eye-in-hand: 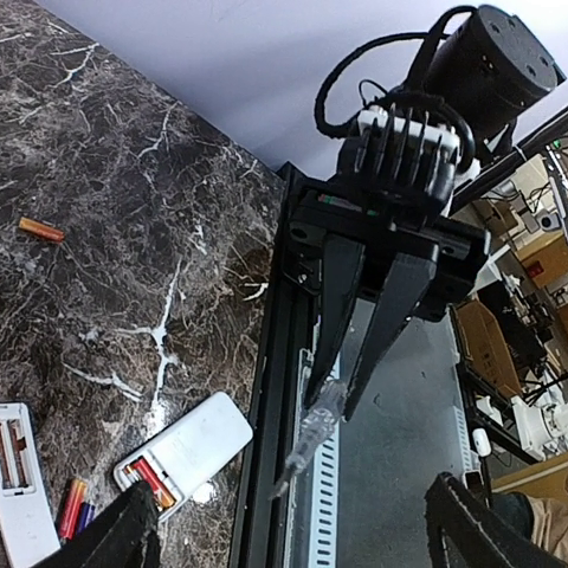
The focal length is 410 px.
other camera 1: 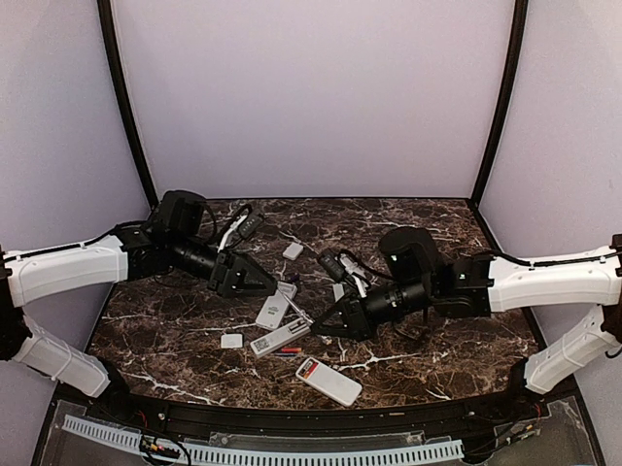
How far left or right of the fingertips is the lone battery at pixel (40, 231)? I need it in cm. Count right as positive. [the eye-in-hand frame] -22
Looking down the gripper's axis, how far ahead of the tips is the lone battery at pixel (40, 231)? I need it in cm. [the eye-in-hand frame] 24
